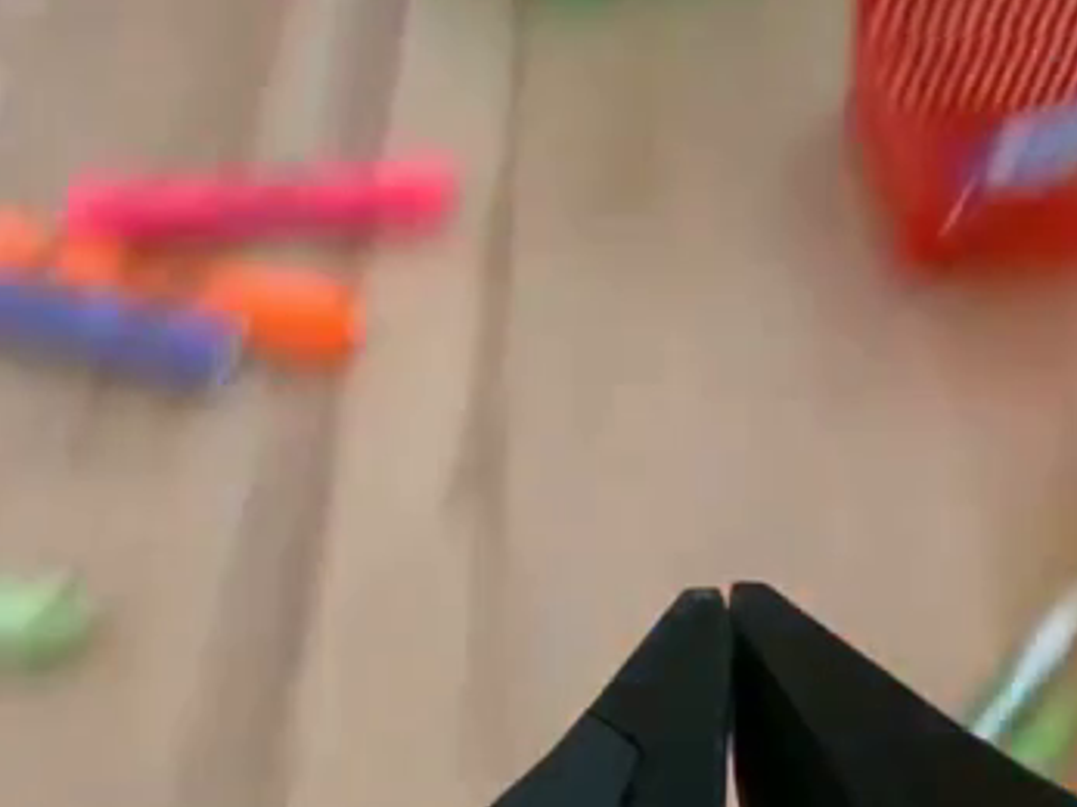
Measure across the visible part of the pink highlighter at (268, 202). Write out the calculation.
Real span ≈ 12.0 cm
Opposite edges: (63, 214), (453, 193)
Span in pixels = sqrt((453 - 63)^2 + (214 - 193)^2) = 391 px
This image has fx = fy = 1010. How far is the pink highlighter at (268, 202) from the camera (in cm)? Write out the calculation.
Depth = focal length * real span / span in pixels = 1010 * 12.0 / 391 = 31.0 cm
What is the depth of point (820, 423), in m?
0.30
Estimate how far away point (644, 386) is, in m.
0.31
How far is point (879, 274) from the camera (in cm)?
33.7
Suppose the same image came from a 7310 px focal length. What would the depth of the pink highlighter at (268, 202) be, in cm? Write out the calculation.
Depth = focal length * real span / span in pixels = 7310 * 12.0 / 391 = 224.3 cm
